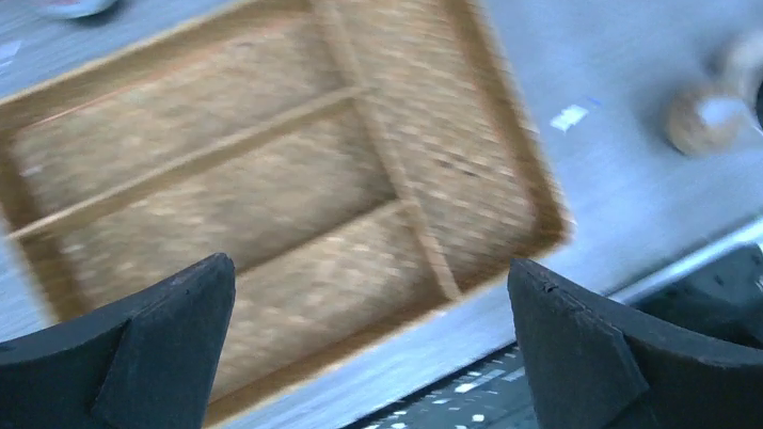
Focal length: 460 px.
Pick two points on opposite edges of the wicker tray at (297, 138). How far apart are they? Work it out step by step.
Physical size ≈ 35.3 cm
Edges: (42, 290), (511, 90)
Size in pixels = √((511 - 42)² + (290 - 90)²) = 510 px
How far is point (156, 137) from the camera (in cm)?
35.5
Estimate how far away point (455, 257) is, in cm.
38.5
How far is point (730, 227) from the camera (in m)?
0.415
